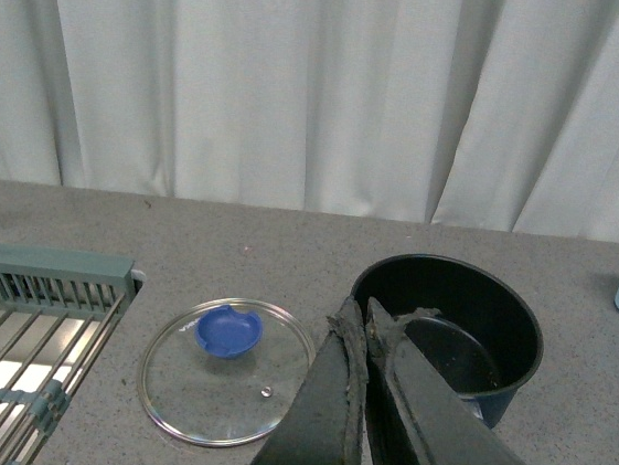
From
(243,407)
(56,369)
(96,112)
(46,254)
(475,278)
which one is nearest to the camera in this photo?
(243,407)

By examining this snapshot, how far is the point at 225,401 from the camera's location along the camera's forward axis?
40.5cm

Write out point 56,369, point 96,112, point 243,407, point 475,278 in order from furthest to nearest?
point 96,112, point 56,369, point 475,278, point 243,407

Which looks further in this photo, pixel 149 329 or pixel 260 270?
pixel 260 270

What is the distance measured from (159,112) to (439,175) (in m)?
0.419

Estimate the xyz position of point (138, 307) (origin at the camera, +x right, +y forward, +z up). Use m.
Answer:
(-0.196, 0.505, -0.086)

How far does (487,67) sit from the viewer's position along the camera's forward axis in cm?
52.9

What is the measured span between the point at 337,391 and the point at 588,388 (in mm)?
486

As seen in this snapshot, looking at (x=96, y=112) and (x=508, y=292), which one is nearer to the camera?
(x=508, y=292)

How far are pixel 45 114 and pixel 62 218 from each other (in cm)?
16.1

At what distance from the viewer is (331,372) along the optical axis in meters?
0.074

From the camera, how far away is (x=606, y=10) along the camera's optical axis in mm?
502

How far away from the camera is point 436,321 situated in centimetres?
49.2

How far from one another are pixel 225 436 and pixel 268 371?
0.253 feet

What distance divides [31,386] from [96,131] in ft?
1.177

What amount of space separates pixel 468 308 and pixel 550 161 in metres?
0.270

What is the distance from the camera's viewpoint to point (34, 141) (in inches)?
26.61

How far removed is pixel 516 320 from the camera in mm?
420

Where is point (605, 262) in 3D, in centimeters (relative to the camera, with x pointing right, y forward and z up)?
(42.8, 62.8, -4.3)

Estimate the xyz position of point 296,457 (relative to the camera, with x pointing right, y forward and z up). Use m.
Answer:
(-0.002, 0.059, -0.030)

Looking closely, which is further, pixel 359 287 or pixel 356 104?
pixel 356 104

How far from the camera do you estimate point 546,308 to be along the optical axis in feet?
1.777

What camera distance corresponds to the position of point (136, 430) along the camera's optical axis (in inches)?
14.98
